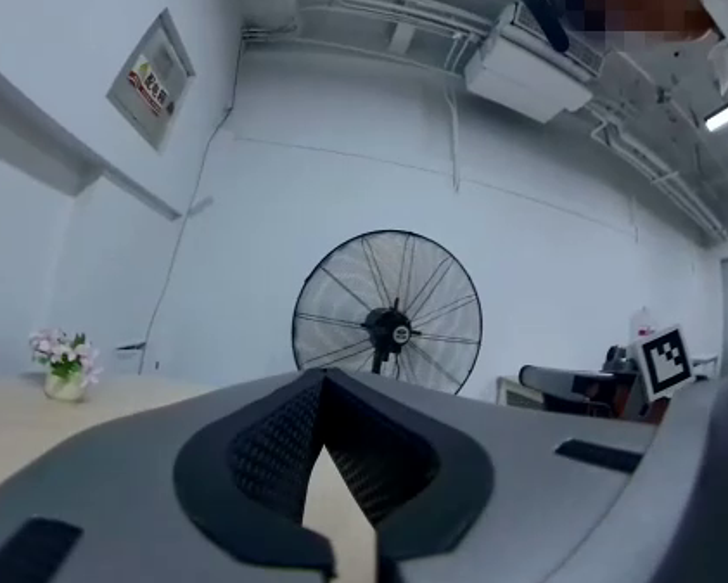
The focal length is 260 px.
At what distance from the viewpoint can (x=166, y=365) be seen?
1390 mm

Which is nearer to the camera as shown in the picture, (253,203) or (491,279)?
(253,203)

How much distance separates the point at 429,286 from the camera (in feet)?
3.55

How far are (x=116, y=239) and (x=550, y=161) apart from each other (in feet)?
10.65

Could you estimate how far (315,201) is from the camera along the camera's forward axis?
1.60 m

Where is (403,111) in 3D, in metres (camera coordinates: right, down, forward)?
(0.355, -1.378, 1.731)

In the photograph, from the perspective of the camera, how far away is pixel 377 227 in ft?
5.52

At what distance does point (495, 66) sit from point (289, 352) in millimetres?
2449

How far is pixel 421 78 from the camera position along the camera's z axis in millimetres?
1755

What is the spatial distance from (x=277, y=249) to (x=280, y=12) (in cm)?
182.6

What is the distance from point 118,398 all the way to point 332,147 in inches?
70.60

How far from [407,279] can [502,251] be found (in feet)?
3.92

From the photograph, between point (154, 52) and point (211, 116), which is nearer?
point (154, 52)

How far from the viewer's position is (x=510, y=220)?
6.188 ft

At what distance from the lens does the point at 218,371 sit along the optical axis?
147.5 cm

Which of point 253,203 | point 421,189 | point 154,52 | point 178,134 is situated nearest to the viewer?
point 154,52

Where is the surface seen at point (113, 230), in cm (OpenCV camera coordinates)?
(-111.5, -22.3, 82.4)

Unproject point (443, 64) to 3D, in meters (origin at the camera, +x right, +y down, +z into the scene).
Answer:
(0.780, -1.916, 1.730)

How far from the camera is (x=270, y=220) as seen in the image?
154.4 centimetres

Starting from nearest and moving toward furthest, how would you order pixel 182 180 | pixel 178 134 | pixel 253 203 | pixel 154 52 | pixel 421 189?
pixel 154 52 < pixel 178 134 < pixel 182 180 < pixel 253 203 < pixel 421 189

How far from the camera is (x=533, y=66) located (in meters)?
1.30

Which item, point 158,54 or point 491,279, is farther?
point 491,279

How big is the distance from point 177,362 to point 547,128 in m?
3.65
